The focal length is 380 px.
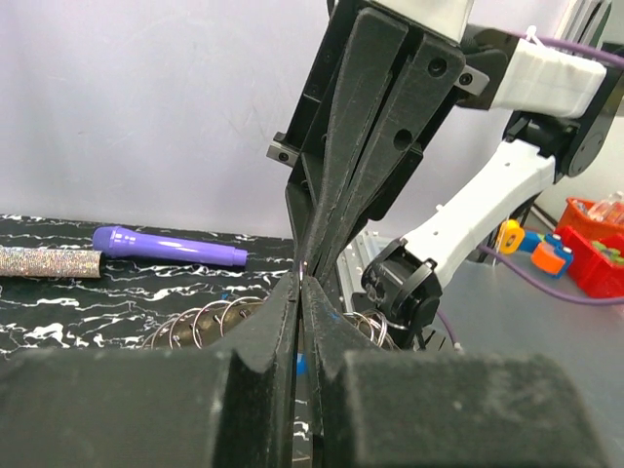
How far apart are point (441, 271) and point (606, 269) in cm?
44.9

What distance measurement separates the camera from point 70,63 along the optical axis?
21.83 inches

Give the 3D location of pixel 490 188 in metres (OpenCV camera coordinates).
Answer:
(0.216, -0.056, 0.441)

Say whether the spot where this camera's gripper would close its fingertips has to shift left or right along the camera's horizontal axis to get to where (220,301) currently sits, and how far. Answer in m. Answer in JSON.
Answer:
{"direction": "left", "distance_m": 0.116}

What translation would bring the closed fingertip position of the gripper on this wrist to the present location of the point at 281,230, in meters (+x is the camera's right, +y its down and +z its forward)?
(-0.043, -0.031, 0.583)

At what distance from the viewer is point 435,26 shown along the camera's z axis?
0.16 m

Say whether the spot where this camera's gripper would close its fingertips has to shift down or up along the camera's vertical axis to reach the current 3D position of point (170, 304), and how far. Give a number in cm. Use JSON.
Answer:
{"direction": "down", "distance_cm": 7.6}

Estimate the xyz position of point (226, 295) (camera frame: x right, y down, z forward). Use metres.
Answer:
(-0.115, 0.087, 0.565)

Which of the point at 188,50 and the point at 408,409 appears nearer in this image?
the point at 408,409

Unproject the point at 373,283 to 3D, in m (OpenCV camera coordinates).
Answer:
(0.082, 0.055, 0.454)

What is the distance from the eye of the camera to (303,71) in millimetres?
577

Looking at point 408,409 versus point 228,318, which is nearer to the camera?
point 408,409

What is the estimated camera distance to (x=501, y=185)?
0.44 m

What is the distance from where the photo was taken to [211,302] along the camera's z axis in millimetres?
548

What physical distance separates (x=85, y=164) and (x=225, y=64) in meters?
0.30

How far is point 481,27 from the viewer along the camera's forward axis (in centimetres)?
26.7

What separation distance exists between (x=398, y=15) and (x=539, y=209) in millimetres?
3019

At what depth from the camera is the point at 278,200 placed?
69.8cm

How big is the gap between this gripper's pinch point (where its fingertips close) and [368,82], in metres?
0.09

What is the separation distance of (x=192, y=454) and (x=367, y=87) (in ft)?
0.52

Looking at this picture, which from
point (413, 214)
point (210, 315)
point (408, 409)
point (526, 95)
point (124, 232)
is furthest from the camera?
point (413, 214)

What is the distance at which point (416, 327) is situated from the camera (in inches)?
17.70

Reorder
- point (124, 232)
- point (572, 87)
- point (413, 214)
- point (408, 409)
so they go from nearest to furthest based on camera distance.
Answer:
point (408, 409) < point (572, 87) < point (124, 232) < point (413, 214)

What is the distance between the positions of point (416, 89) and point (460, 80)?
0.03 m

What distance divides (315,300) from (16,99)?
2.262ft

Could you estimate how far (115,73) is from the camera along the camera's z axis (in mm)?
565

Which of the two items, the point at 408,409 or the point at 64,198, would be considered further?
the point at 64,198
